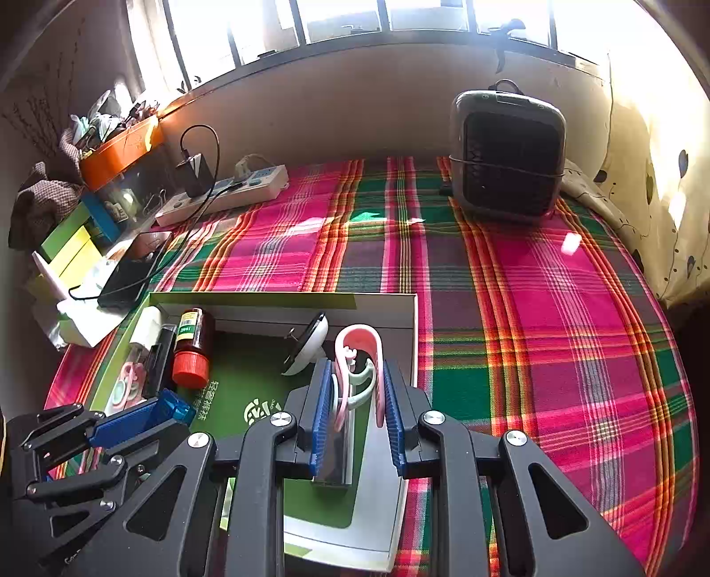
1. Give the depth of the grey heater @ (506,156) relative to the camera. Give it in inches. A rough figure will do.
I'd estimate 8 inches.
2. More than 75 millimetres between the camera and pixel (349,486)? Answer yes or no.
Yes.
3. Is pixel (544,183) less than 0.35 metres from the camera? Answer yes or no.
Yes.
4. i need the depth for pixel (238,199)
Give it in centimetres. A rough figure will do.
36 centimetres from the camera.
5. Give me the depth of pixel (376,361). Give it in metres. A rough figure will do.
I'd say 0.12 metres.
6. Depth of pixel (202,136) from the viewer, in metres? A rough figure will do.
Roughly 0.45 metres.
